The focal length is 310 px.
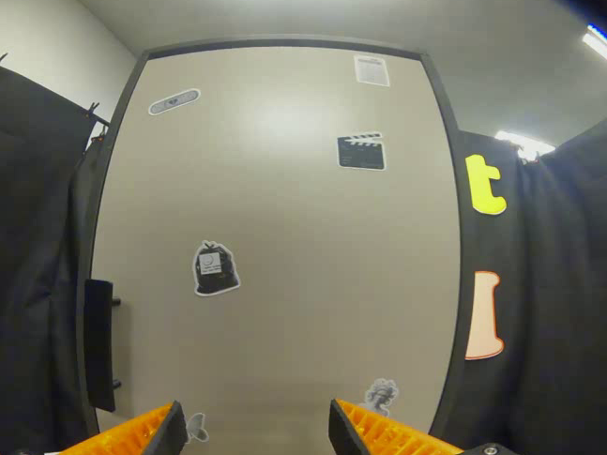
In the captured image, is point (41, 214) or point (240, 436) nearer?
point (240, 436)

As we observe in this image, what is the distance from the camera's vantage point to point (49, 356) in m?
0.497

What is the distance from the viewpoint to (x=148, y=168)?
0.268m

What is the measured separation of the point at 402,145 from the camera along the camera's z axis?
27.0 centimetres

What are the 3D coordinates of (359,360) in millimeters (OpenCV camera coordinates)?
(51, 123, 226)

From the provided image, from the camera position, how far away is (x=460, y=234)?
0.249 metres

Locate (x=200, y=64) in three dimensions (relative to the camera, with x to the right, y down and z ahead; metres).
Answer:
(-0.113, -0.234, 0.304)

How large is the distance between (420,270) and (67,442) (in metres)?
0.890

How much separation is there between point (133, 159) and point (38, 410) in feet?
2.439

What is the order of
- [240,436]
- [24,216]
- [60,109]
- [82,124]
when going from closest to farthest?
[240,436], [24,216], [60,109], [82,124]

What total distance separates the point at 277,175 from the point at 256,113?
0.272ft

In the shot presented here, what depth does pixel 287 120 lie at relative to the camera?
27.9 centimetres

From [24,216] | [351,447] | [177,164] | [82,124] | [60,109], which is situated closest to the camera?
[351,447]

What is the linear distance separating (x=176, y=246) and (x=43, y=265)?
709 mm

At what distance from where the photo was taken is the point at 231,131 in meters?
0.277

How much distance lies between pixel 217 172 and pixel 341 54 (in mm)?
223

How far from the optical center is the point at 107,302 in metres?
0.204

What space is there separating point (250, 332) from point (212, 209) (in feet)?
0.413

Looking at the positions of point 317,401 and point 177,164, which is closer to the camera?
point 317,401

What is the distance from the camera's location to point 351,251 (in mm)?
247

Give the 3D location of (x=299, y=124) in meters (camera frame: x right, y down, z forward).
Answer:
(0.000, -0.114, 0.277)

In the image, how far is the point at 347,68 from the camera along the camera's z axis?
0.296 m
